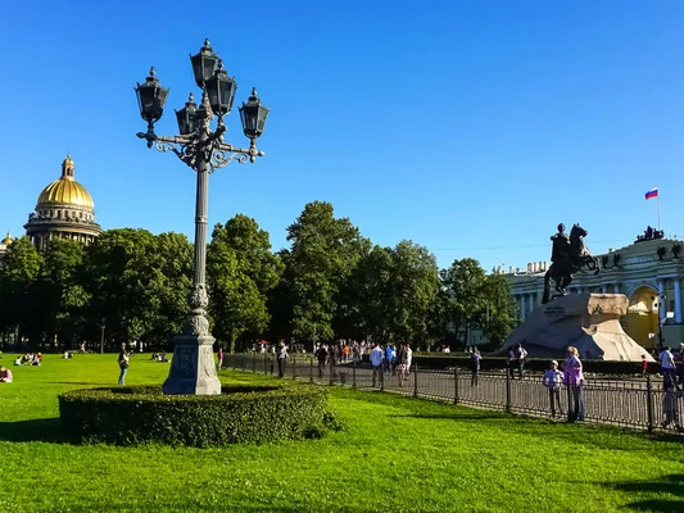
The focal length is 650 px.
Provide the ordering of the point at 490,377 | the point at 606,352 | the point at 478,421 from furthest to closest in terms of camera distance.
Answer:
1. the point at 606,352
2. the point at 490,377
3. the point at 478,421

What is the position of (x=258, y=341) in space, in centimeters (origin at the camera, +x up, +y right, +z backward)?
(-964, -940, -7326)

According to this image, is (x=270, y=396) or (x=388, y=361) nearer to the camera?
(x=270, y=396)

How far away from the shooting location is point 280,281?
225 ft

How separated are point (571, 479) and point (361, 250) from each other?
212ft

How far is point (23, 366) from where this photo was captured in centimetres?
4344

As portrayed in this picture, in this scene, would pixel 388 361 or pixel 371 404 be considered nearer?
pixel 371 404

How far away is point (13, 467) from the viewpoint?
32.7 feet

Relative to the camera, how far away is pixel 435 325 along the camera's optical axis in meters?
67.2

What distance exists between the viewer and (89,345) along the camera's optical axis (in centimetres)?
7935

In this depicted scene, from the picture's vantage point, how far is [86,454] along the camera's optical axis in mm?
10930

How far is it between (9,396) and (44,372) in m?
15.4

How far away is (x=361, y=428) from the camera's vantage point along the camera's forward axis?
13.8 m

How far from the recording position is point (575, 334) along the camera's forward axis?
3321 centimetres

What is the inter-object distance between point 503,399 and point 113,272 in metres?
58.6

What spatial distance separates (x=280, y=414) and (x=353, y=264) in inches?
2229

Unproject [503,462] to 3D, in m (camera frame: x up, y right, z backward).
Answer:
(-3.33, 2.61, -10.39)

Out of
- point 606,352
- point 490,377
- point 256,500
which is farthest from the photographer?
point 606,352

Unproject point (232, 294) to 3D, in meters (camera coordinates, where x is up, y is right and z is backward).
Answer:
(-3.47, -9.98, -59.49)

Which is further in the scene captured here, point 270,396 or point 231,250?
point 231,250

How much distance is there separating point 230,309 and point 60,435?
47.4 m

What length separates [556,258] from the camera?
34040mm

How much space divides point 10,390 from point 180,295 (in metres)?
39.0
